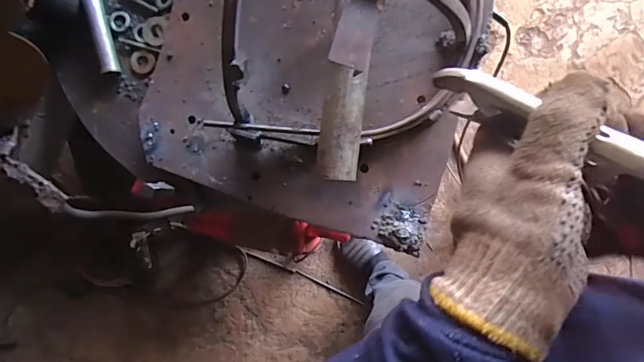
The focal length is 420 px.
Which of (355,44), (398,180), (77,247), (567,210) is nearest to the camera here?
(567,210)

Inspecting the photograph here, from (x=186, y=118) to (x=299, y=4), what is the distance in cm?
14.7

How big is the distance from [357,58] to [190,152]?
18.8 cm

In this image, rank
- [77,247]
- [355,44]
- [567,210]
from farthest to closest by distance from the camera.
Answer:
[77,247]
[355,44]
[567,210]

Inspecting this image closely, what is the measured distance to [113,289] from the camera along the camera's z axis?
4.082ft

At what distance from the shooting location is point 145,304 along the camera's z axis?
1186 millimetres

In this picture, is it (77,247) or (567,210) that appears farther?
(77,247)

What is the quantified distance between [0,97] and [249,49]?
0.25 m

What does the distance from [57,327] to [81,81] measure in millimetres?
1157

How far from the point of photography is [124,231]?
3.860 feet

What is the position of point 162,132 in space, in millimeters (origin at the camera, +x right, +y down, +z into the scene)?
(-148, -45, 385)

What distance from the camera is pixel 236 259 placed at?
1207 millimetres

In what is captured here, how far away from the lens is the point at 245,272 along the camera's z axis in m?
1.21

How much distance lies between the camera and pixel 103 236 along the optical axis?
3.832 ft

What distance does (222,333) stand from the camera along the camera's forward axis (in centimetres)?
120.7

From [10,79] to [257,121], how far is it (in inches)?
9.61

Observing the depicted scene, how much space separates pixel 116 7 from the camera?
1.356 feet

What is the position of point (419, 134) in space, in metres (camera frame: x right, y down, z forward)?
(0.085, -0.040, 0.362)

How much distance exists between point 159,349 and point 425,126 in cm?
111.8

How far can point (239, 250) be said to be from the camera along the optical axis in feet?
3.96

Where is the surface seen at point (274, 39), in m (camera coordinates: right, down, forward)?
(-0.043, -0.129, 0.378)

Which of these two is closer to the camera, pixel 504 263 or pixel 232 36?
pixel 504 263
